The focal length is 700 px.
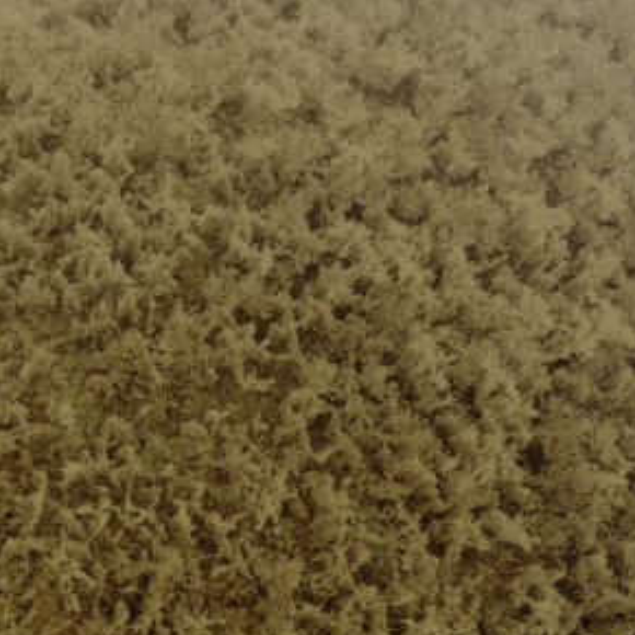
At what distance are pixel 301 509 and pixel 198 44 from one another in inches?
199

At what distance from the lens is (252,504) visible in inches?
239

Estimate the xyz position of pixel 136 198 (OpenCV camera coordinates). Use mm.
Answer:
(-1781, -1180, 6601)

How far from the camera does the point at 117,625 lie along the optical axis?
504 centimetres

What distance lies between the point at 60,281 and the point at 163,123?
6.12 feet

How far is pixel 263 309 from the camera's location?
6.33m

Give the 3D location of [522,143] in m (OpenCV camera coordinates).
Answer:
(2.38, -2.10, 8.32)

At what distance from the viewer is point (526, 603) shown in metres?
6.46

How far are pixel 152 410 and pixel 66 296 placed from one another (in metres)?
1.22

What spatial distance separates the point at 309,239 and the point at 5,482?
3.45 metres

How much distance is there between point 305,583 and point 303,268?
2.58 metres

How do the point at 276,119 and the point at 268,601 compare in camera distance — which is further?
the point at 276,119

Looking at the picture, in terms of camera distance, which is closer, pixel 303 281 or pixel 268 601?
pixel 268 601

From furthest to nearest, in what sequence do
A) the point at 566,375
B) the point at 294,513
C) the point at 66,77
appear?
the point at 566,375
the point at 66,77
the point at 294,513

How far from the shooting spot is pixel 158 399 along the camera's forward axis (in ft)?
18.6

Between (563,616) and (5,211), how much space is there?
563cm

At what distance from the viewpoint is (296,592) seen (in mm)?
5927

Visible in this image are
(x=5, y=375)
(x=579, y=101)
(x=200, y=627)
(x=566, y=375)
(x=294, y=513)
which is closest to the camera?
(x=200, y=627)

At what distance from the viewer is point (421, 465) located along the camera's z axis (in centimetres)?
641

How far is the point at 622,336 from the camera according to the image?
25.2 feet

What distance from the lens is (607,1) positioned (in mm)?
10982

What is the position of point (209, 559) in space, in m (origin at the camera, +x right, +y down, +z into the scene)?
(-0.88, 1.80, 5.77)

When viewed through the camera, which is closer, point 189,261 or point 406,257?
point 189,261
